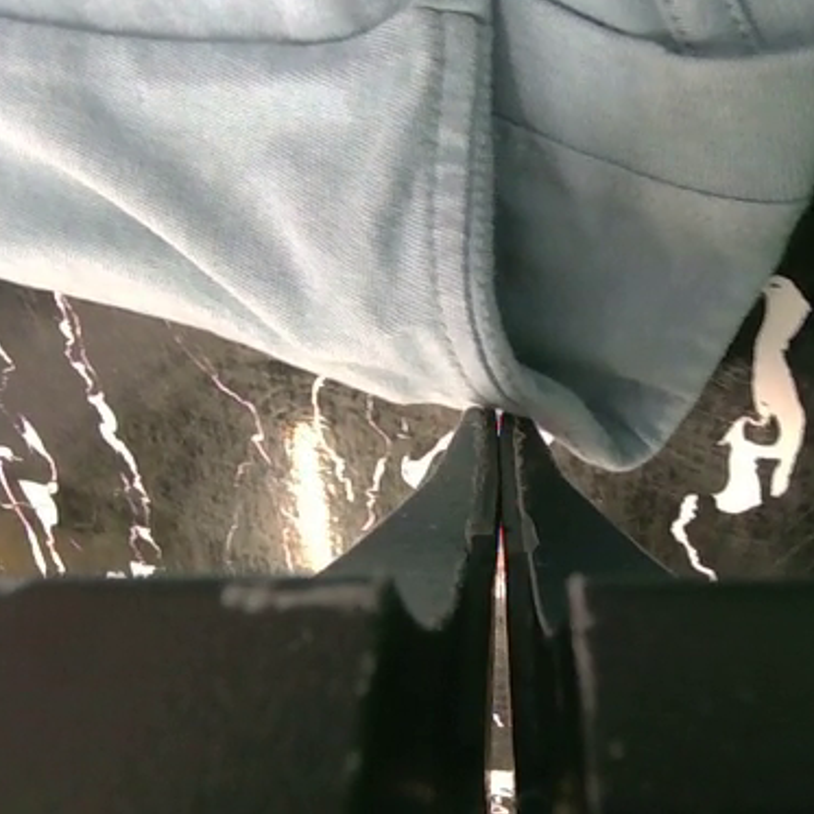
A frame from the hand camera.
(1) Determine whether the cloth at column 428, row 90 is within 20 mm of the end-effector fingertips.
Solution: No
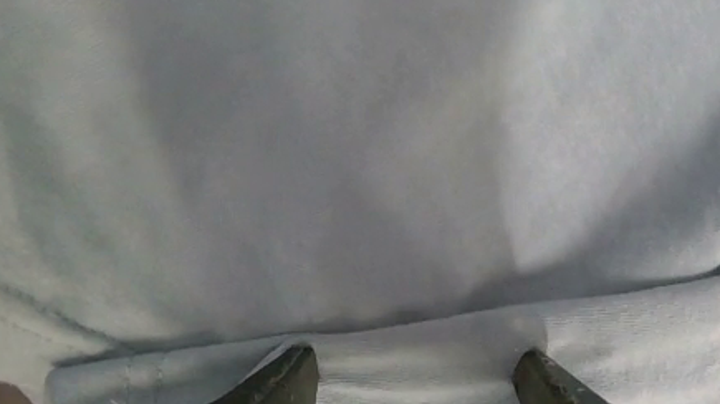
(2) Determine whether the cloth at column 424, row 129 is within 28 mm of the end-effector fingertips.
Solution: No
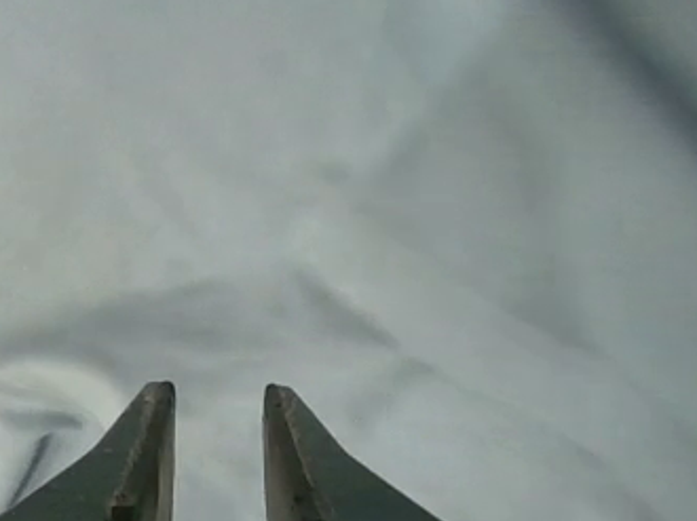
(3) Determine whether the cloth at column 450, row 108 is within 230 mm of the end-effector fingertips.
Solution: Yes
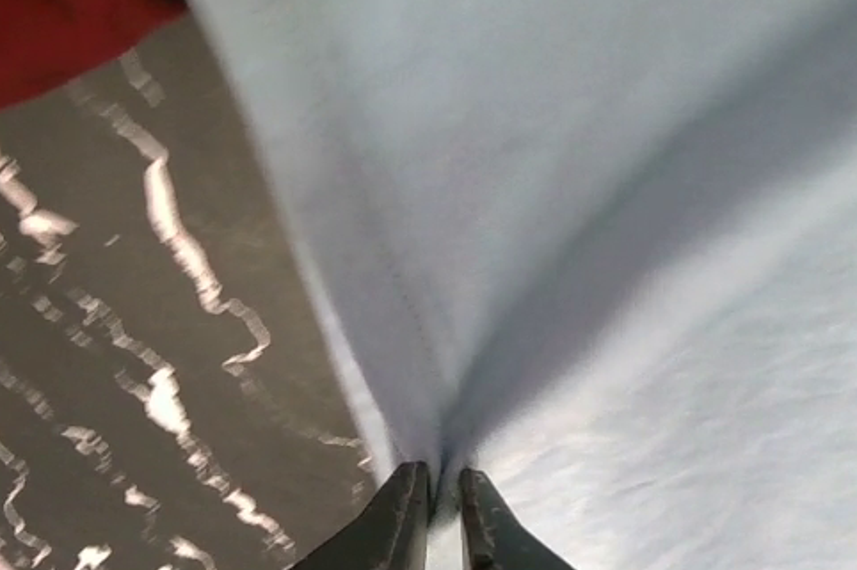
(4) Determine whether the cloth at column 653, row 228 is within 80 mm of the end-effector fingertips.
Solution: No
